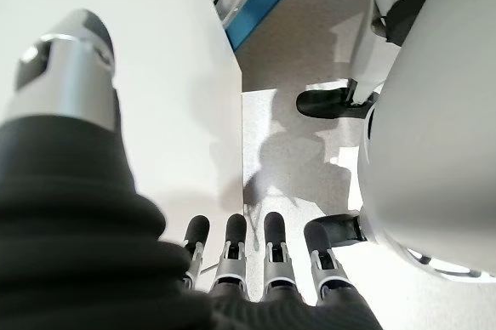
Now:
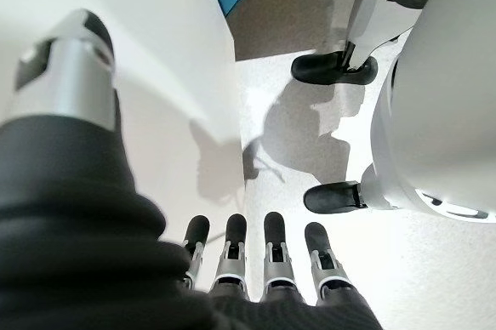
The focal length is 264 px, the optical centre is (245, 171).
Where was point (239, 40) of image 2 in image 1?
[247, 73]
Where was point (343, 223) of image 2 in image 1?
[346, 255]
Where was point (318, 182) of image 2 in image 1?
[319, 213]
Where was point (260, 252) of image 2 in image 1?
[259, 283]
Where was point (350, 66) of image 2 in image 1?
[354, 101]
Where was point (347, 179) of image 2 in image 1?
[350, 211]
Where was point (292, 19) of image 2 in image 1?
[298, 55]
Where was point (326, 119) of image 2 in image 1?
[329, 151]
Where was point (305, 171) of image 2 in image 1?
[306, 200]
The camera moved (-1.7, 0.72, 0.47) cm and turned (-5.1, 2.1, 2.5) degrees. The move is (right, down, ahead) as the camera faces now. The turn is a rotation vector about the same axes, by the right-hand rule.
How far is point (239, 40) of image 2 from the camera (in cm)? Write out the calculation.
In image 1: (247, 73)
Lens distortion: small
Without the rotation = (247, 73) rotated by (5.1, -2.1, -2.5) degrees = (232, 45)
Disparity in x = 232 - 239 = -7 px, too small to triangulate
Depth ~ 65.9 cm
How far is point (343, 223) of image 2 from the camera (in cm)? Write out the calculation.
In image 1: (346, 255)
Lens distortion: small
Without the rotation = (346, 255) rotated by (5.1, -2.1, -2.5) degrees = (336, 225)
Disparity in x = 336 - 343 = -7 px, too small to triangulate
Depth ~ 58.3 cm
